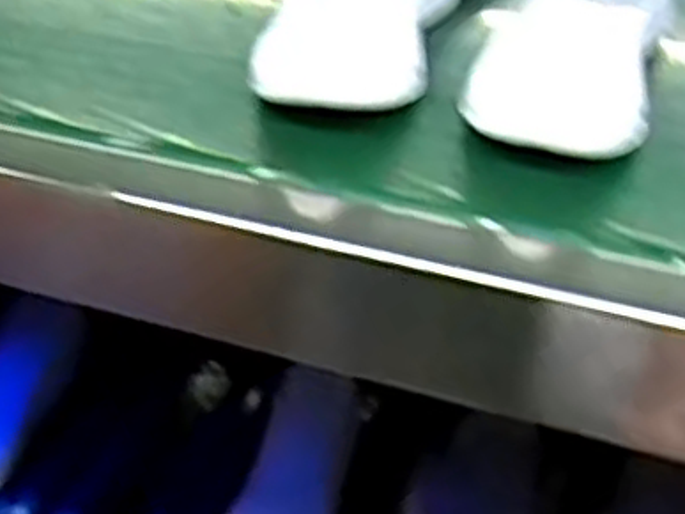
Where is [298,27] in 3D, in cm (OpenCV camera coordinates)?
(-2.5, -12.9, 62.5)

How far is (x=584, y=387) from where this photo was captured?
28.17 inches

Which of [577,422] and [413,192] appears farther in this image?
[577,422]

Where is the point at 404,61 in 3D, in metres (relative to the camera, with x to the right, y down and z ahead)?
(0.034, -0.107, 0.608)

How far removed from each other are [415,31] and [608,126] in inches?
5.10

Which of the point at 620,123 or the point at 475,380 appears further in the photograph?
the point at 475,380

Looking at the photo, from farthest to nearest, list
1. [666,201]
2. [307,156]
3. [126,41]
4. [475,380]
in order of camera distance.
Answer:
[475,380], [126,41], [307,156], [666,201]

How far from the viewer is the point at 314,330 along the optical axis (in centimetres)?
87.7

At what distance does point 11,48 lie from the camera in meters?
0.69

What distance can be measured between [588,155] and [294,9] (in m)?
0.20

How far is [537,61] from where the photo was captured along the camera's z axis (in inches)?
23.22

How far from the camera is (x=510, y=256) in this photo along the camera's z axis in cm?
53.3

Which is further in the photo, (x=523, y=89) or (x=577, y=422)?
(x=577, y=422)

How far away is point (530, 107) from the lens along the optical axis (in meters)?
0.57

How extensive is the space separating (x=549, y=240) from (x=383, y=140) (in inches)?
4.56

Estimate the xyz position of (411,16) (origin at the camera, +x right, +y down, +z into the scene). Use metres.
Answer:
(0.039, -0.136, 0.631)

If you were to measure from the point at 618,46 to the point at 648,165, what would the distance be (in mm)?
74

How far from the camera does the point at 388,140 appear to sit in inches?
23.35

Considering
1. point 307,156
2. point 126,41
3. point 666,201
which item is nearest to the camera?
point 666,201

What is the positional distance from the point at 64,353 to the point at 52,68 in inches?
14.02

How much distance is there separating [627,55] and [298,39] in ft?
0.58

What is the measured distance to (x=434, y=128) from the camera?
23.17 inches

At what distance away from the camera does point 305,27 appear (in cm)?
62.6
